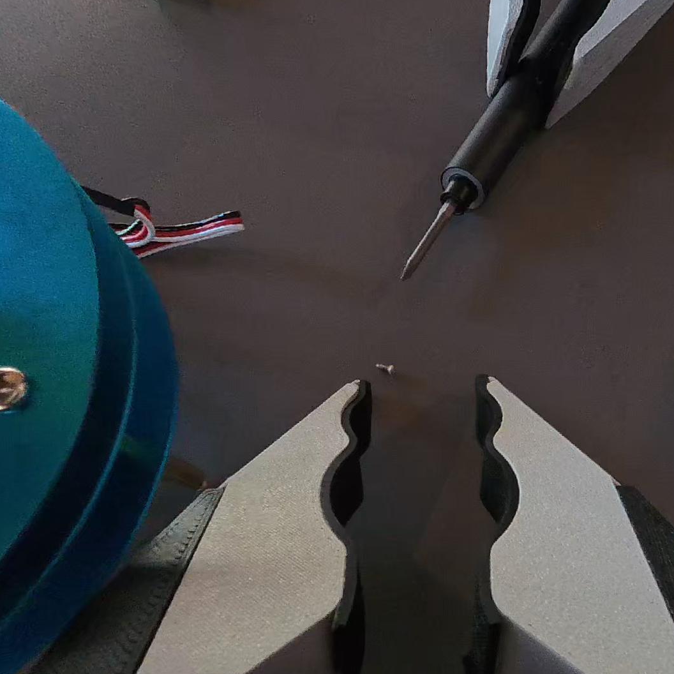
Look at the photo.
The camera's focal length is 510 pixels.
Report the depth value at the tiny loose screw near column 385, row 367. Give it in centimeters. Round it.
Somewhere near 16 cm.
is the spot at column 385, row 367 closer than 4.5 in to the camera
No
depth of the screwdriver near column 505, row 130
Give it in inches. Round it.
Somewhere near 7 in.
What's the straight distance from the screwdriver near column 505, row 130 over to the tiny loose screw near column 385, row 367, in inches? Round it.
Just about 3 in.
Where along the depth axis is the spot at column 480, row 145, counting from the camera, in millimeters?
172 mm.
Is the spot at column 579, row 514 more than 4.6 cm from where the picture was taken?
Yes
